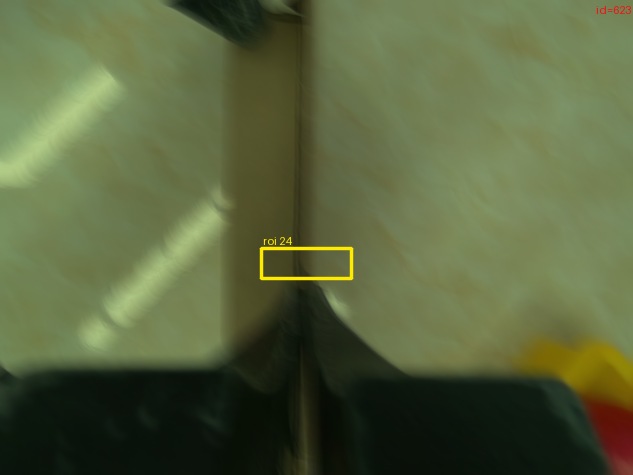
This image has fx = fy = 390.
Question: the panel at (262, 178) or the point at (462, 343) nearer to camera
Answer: panel at (262, 178)

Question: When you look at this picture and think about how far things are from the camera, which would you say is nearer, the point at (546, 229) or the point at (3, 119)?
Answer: point at (3, 119)

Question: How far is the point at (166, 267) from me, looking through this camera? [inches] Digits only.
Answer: 11.0

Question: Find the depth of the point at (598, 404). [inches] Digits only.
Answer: 12.6

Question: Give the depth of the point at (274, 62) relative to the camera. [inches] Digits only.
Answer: 5.9

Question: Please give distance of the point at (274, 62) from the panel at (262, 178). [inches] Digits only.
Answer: 1.8

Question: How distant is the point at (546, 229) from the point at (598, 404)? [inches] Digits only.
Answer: 6.0

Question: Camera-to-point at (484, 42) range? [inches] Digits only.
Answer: 12.3

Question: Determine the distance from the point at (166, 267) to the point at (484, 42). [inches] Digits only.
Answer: 12.1

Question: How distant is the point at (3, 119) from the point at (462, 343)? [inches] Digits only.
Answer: 14.9

